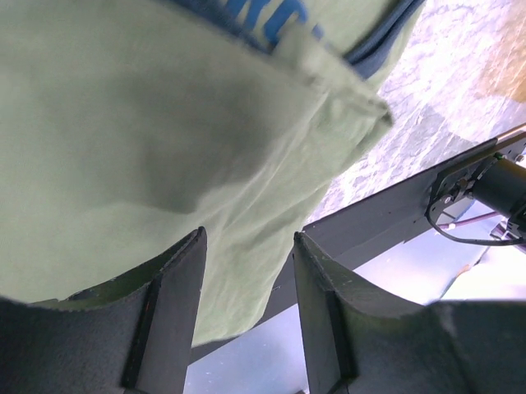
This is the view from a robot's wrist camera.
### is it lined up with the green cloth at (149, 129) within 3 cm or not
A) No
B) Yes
A)

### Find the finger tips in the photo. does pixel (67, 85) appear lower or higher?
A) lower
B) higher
B)

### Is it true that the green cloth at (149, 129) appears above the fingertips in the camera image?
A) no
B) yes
B)

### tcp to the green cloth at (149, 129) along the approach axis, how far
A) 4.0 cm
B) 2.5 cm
A)

